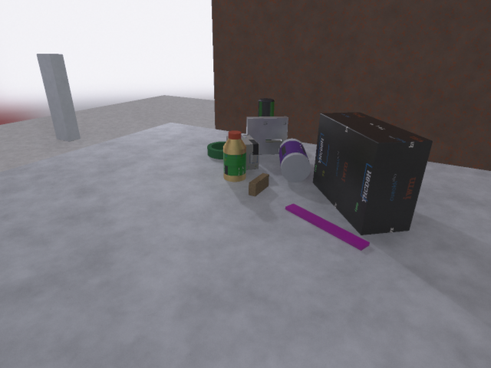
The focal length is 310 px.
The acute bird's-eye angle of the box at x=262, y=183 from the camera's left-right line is 60 degrees.
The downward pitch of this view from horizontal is 24 degrees.
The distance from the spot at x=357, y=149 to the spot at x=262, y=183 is 22.7 cm.
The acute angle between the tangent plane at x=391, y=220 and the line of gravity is 0 degrees.
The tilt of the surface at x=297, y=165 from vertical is 0 degrees.
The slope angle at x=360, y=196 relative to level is 90 degrees.
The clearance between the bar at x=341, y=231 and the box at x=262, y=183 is 7.8 cm.
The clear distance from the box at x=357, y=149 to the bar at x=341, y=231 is 1.4 cm.
